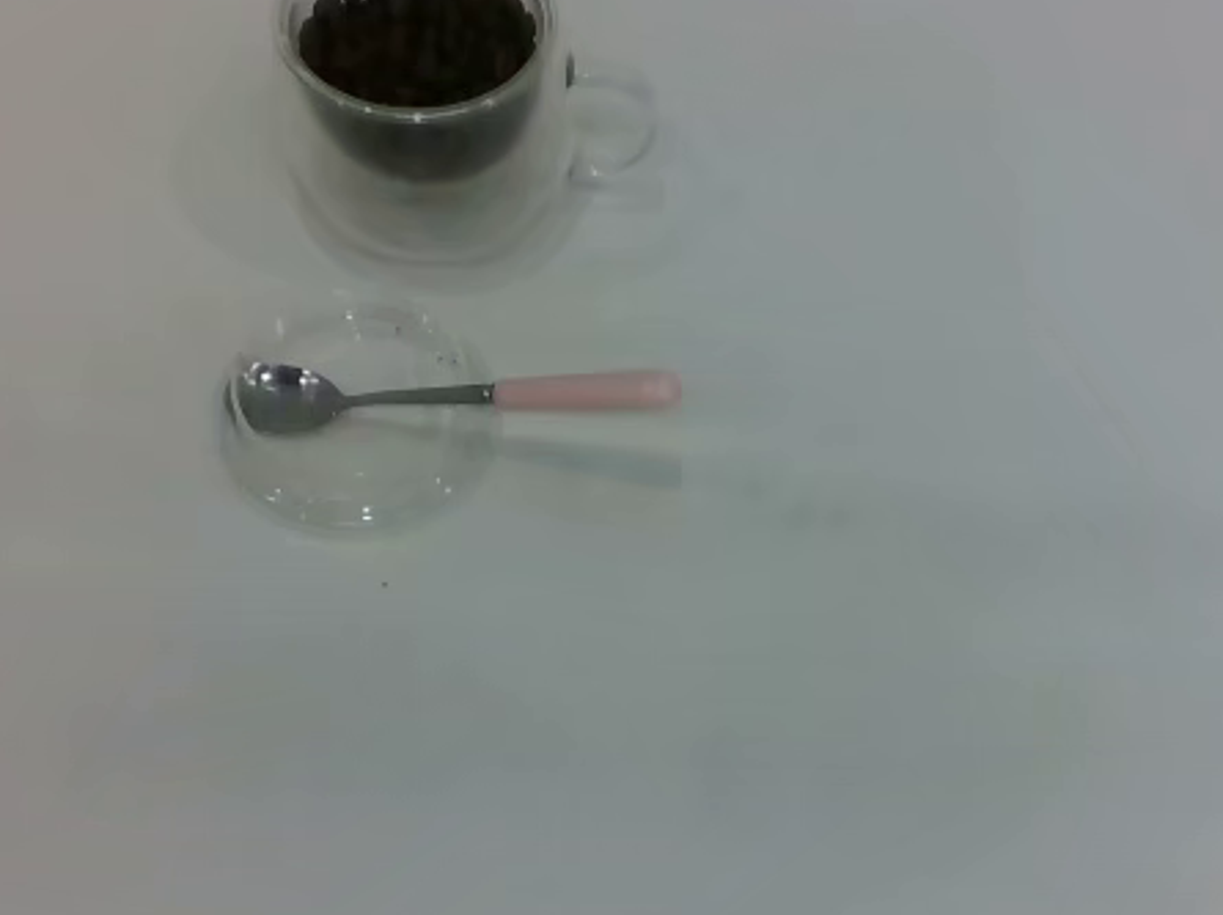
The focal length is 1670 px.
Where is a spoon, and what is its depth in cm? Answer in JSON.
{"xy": [281, 399], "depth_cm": 54.1}
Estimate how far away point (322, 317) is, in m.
0.558
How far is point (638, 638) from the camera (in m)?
0.511
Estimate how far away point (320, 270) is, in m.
0.566
